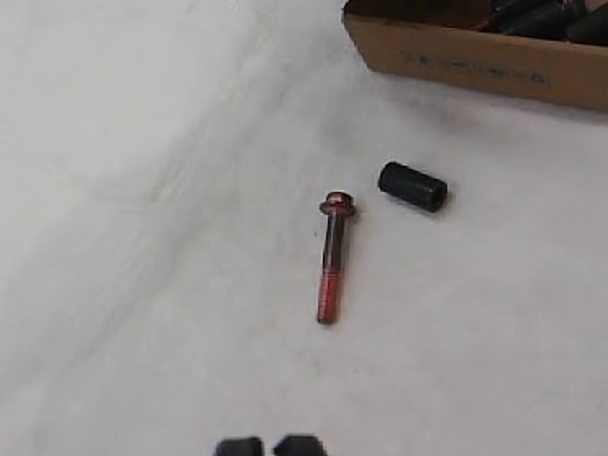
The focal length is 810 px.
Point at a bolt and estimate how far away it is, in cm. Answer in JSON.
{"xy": [338, 205], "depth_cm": 44.2}
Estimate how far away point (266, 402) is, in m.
0.426
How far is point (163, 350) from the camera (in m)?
0.471
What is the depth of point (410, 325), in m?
0.408
